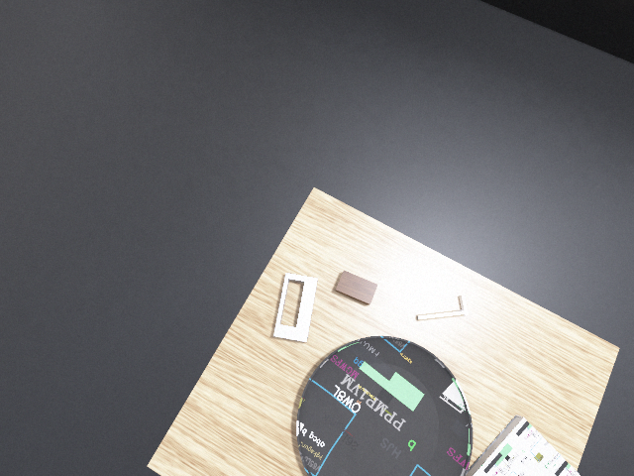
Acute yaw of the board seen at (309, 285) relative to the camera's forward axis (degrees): 10 deg
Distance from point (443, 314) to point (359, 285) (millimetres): 127 millimeters
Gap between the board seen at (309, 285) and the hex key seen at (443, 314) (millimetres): 148 millimeters
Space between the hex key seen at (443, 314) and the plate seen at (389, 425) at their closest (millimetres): 38 millimeters
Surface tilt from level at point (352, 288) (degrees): 0 deg
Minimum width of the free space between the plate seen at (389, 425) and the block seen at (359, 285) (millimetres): 44 millimeters
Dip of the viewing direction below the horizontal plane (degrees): 76 deg
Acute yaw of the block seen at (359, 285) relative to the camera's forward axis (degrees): 67 deg
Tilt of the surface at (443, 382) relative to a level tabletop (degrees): 31 deg
